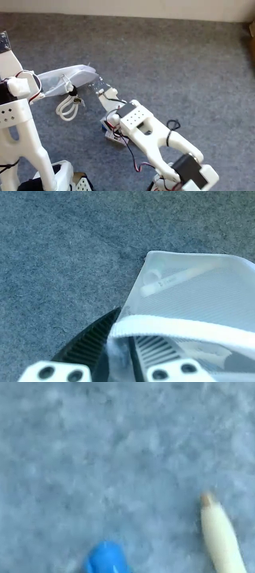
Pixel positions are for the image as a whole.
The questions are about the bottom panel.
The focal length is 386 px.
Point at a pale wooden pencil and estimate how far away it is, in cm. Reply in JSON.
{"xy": [225, 548], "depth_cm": 14.1}
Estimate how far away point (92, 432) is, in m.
0.143
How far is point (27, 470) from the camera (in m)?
0.145
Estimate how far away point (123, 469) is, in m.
0.144
